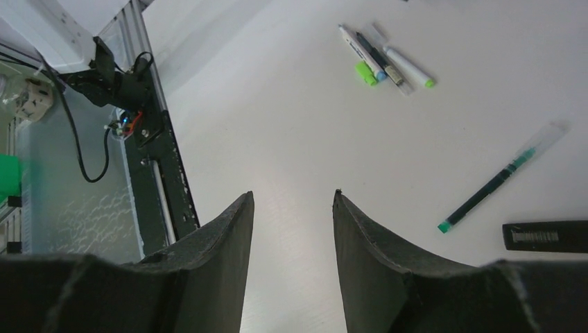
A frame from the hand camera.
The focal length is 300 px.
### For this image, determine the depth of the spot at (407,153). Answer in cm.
34

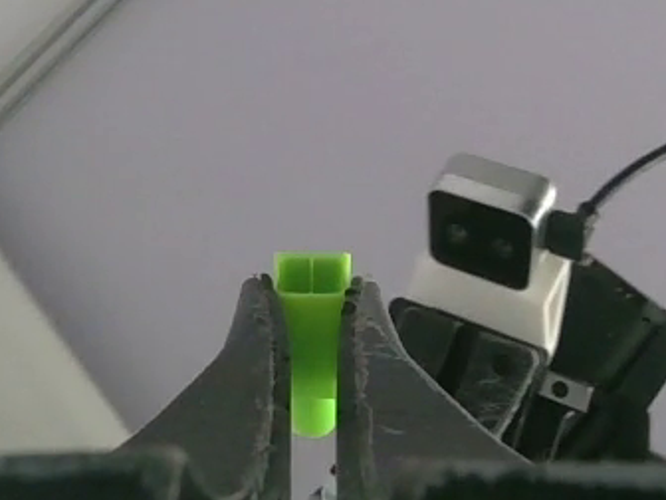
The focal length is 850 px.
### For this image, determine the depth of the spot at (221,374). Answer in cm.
10

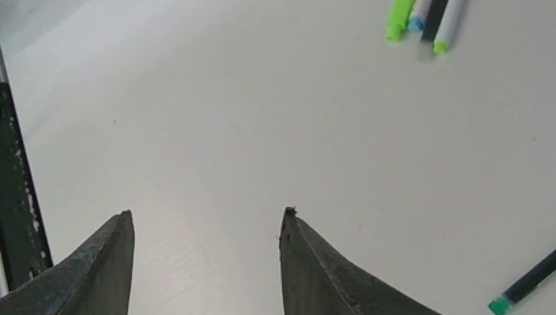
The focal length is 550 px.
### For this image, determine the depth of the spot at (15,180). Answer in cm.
50

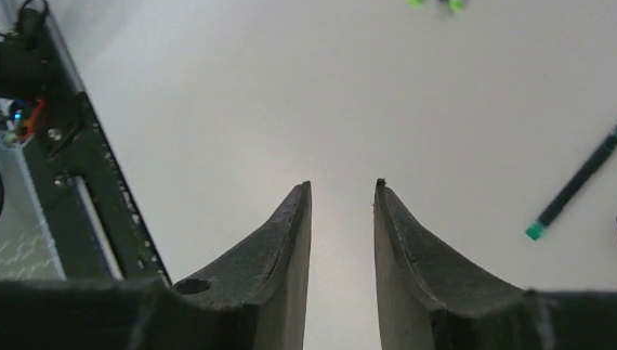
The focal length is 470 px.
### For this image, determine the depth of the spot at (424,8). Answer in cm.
36

